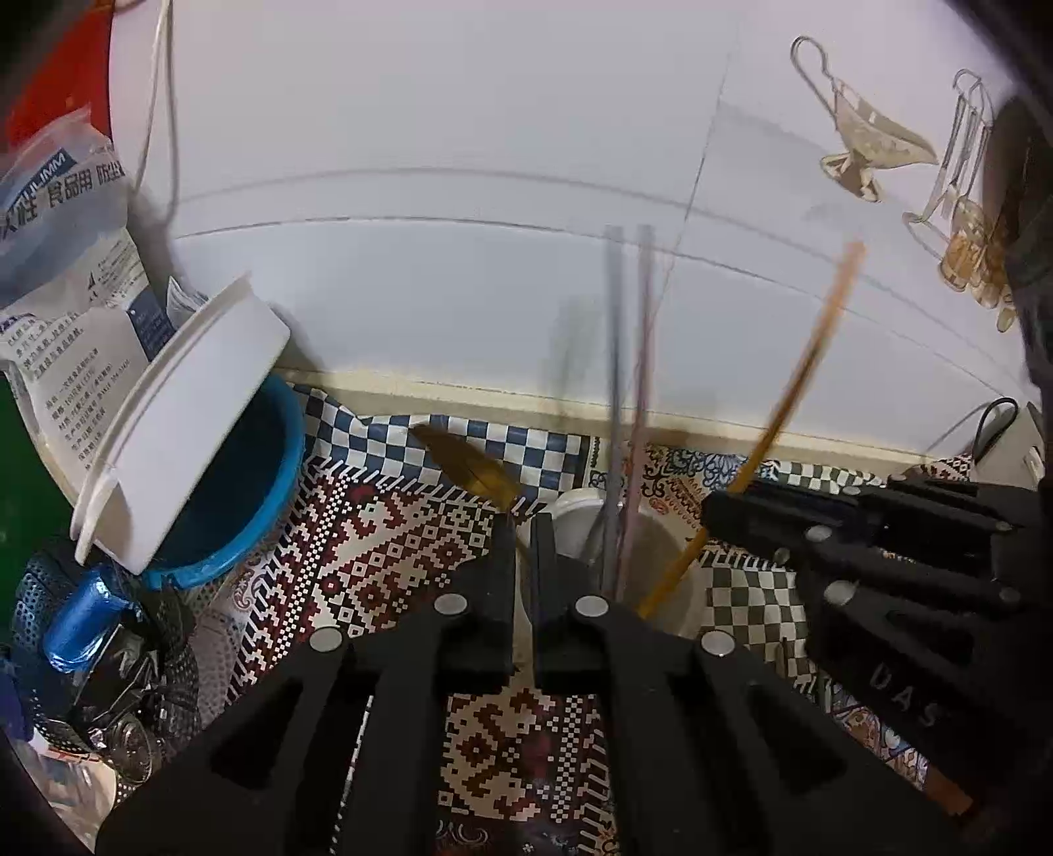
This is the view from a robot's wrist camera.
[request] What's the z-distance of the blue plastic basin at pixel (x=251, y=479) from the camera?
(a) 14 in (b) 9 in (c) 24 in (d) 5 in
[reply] (b) 9 in
